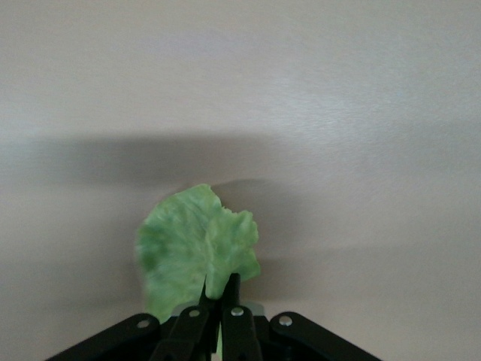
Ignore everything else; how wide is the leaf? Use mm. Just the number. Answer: 75
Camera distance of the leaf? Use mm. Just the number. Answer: 171
